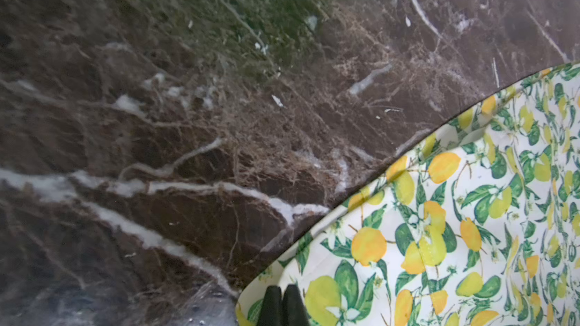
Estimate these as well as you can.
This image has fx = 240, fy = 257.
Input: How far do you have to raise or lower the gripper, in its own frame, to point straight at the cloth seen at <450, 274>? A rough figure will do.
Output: 2 in down
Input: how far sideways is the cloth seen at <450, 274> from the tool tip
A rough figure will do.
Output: 5 in right
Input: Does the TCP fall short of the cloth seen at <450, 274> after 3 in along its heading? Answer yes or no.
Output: No
